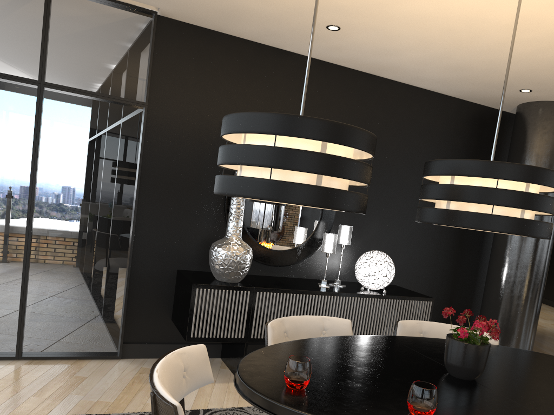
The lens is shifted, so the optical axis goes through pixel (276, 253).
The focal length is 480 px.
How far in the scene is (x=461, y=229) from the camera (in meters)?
5.13

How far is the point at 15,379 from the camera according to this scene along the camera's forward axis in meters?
3.26

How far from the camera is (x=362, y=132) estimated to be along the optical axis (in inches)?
58.2

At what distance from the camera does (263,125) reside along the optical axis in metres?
1.42

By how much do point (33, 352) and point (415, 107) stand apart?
404 centimetres

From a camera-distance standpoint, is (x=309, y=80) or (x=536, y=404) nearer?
(x=536, y=404)

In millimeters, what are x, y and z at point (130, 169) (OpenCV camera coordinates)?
(-1151, -658, 3743)

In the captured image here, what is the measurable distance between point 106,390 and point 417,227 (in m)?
3.31

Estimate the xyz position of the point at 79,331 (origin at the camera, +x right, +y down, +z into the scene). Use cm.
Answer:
(-156, 62, 377)

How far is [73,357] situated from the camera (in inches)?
147

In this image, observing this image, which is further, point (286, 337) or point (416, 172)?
point (416, 172)

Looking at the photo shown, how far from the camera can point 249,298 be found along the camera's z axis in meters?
3.65

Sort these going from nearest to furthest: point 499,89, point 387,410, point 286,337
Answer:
point 387,410
point 286,337
point 499,89

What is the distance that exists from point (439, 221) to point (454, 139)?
3.41m

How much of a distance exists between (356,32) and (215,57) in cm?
114

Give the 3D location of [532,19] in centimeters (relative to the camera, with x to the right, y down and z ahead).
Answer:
(156, -143, 291)

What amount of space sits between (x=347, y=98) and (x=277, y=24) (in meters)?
1.09

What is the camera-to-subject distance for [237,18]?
3529 mm

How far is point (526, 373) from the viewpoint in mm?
2303

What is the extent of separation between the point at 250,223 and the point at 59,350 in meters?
1.84

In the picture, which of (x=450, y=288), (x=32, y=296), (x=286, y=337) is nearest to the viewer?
(x=286, y=337)

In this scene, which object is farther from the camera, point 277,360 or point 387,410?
point 277,360

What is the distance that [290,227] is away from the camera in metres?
4.33
